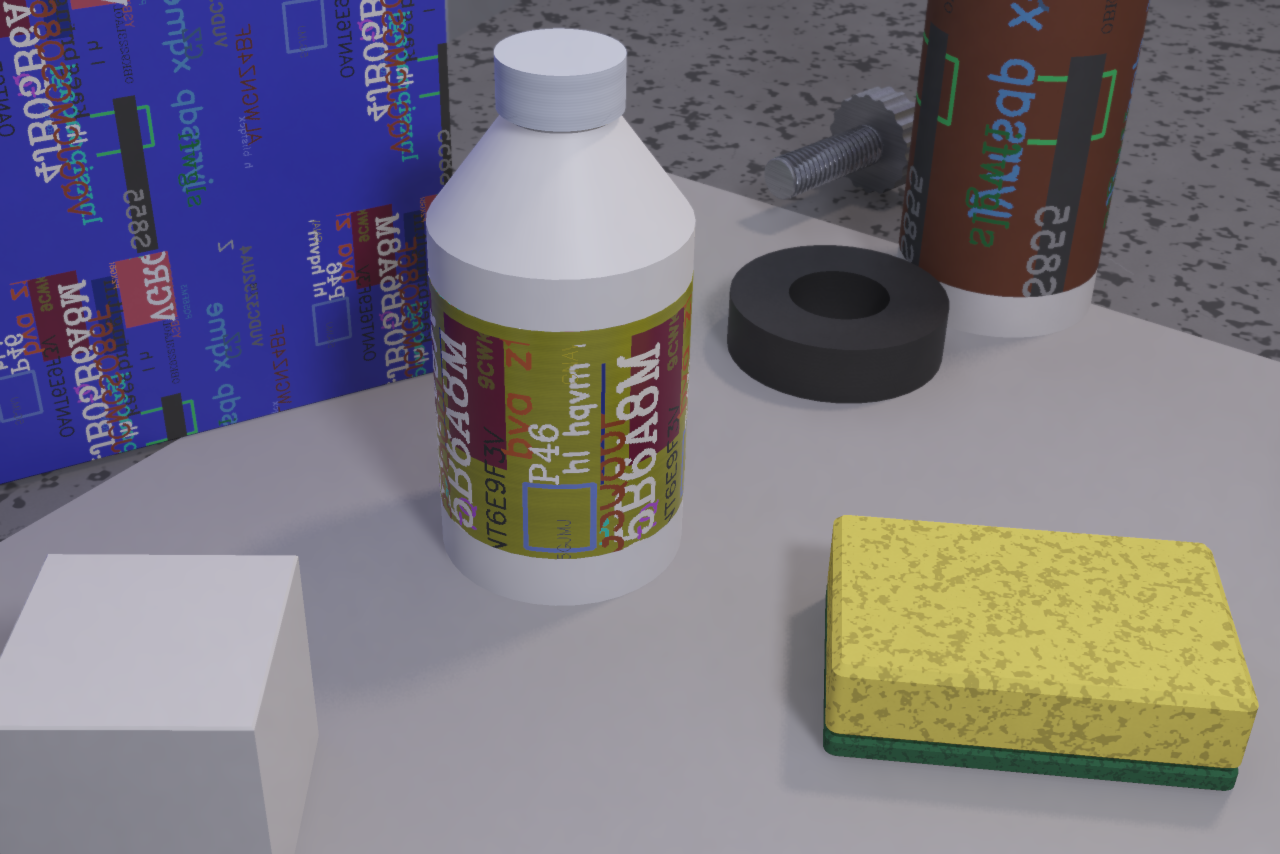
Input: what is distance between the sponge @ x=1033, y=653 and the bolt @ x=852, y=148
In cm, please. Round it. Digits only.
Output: 29
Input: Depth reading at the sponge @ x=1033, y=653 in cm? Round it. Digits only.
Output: 37
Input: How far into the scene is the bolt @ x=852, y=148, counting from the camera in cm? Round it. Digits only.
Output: 61
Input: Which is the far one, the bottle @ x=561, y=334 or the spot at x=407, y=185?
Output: spot at x=407, y=185
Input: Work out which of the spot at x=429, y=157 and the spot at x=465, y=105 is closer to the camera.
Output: spot at x=429, y=157
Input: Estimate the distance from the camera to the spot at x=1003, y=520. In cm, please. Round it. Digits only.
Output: 45
